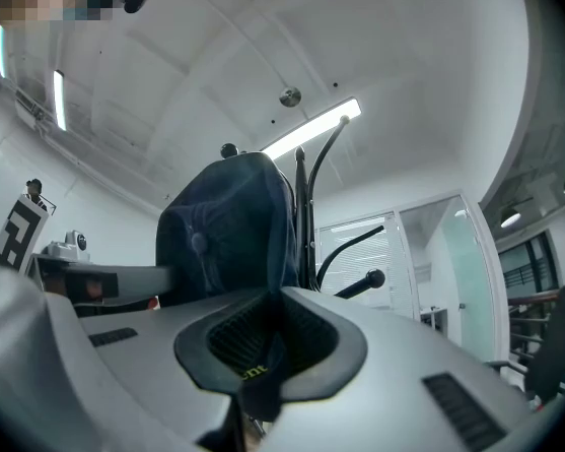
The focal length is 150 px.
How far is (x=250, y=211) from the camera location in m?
0.120

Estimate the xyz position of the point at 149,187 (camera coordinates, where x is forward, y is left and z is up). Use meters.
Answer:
(2.858, 3.175, 0.877)

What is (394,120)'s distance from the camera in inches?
62.89

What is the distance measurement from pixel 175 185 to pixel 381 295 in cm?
464.5

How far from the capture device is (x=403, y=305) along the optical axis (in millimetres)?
1305

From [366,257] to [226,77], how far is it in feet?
9.853

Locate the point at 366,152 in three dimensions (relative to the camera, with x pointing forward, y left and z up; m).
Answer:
(2.152, -1.373, 1.153)

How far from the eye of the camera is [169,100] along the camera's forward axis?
1.620 meters

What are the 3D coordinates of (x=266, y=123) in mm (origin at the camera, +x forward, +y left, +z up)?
(2129, 246, 1632)

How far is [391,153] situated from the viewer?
1976mm

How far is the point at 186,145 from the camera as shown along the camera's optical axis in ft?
7.957

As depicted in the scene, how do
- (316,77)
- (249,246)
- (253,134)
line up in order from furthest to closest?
1. (253,134)
2. (316,77)
3. (249,246)

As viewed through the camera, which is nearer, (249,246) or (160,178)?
(249,246)

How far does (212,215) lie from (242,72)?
2.448 m

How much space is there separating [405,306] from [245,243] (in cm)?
195.2

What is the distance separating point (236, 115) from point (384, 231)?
269.9 cm

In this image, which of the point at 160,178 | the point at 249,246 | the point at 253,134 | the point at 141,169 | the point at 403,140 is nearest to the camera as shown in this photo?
the point at 249,246

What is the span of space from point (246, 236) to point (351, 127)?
7.878 feet

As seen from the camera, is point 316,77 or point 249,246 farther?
point 316,77

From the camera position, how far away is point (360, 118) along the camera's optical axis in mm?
1679

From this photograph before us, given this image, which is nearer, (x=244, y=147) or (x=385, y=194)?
(x=385, y=194)

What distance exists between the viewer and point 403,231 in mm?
1591

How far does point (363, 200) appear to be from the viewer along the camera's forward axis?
205.7 centimetres
